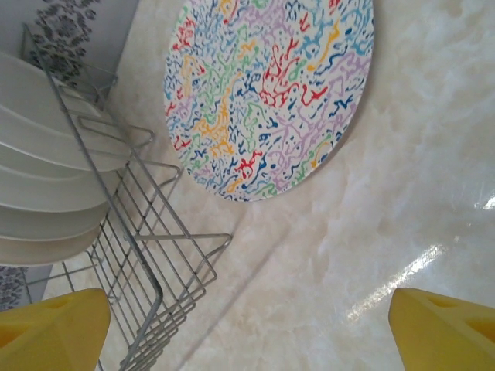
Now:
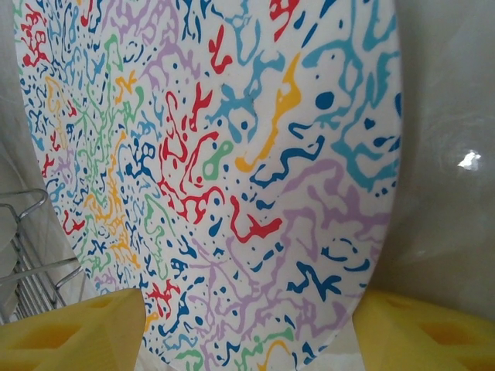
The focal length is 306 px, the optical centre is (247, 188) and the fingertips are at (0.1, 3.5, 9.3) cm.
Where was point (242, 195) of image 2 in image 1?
[309, 82]
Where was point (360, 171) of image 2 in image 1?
[361, 50]
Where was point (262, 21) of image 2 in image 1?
[325, 8]
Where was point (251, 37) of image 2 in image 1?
[320, 15]
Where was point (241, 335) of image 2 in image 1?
[301, 157]
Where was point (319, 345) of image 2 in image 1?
[344, 126]
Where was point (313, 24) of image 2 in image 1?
[345, 6]
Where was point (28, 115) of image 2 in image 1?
[165, 78]
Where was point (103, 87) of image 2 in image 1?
[230, 52]
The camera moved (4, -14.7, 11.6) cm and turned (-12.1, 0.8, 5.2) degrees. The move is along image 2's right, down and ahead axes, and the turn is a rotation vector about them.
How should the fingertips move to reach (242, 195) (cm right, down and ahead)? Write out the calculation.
Match in image 1: (309, 82)
Lens distortion: small
Corrected for the turn = (309, 82) rotated by (12.1, -0.8, -5.2) degrees = (297, -3)
Shift in y = -3 - 195 = -198 px
Pixels from centre = -3 - 188 = -191 px
Depth = (focal length * move down - pixels from centre * move ahead) / shift = (306 * (-14.7) - (-191) * 11.6) / (-198) = (-4498.2 - (-2215.6)) / (-198) = -2282.6 / (-198) = 11.5 cm
Right of the camera = (x - centre x) * depth / focal length = (242 - 247) * 11.5 / 306 = -0.2 cm
Down from the camera = (y - centre y) * depth / focal length = (195 - 188) * 11.5 / 306 = 0.3 cm
From the fingertips = (right, down, depth) - fingertips = (-0.2, 0.3, 11.5) - (0.1, 3.5, 9.3) = (-0.3, -3.2, 2.2) cm
Between the fingers? no
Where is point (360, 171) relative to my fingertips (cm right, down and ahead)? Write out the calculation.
Match in image 1: (361, 50)
Lens distortion: small
Corrected for the turn = (361, 50) rotated by (12.1, -0.8, -5.2) degrees = (353, -48)
Shift in y = -48 - 171 = -219 px
Pixels from centre = -48 - 188 = -236 px
Depth = (focal length * move down - pixels from centre * move ahead) / shift = (306 * (-14.7) - (-236) * 11.6) / (-219) = (-4498.2 - (-2737.6)) / (-219) = -1760.6 / (-219) = 8.0 cm
Right of the camera = (x - centre x) * depth / focal length = (360 - 247) * 8.0 / 306 = 3.0 cm
Down from the camera = (y - centre y) * depth / focal length = (171 - 188) * 8.0 / 306 = -0.4 cm
From the fingertips = (right, down, depth) - fingertips = (3.0, -0.4, 8.0) - (0.1, 3.5, 9.3) = (2.9, -3.9, -1.3) cm
Between the fingers? no
